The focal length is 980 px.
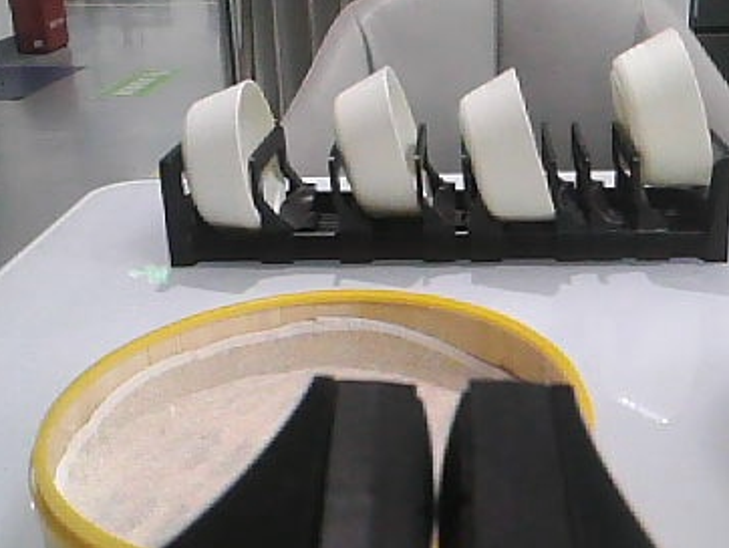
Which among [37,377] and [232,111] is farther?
[232,111]

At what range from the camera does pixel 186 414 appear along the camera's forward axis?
472mm

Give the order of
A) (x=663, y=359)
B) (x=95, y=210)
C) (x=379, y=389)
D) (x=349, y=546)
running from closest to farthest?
(x=349, y=546) → (x=379, y=389) → (x=663, y=359) → (x=95, y=210)

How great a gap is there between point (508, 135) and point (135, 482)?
0.362m

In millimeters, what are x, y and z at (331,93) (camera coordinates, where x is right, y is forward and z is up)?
(-33, 995, 182)

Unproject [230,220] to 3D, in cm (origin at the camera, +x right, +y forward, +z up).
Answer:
(-9.7, 72.6, 3.9)

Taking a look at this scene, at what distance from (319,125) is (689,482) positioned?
2.006ft

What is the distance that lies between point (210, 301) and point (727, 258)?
36.4 cm

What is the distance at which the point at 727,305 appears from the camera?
62.7cm

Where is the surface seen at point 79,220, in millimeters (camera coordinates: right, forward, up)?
(-236, 846, 45)

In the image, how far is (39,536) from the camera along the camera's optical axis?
45.0cm

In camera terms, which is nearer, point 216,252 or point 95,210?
point 216,252

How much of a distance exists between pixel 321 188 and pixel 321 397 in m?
0.786

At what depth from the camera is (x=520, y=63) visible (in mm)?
1050

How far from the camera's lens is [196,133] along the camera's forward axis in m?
0.714

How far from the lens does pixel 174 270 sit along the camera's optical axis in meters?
0.730

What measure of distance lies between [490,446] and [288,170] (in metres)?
0.722

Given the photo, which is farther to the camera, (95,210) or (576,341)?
(95,210)

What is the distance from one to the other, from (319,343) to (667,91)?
31.9 cm

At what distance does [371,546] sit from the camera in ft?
0.280

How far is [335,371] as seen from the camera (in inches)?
19.77

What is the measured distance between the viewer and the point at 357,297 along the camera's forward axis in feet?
1.669

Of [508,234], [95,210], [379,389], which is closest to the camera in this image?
[379,389]
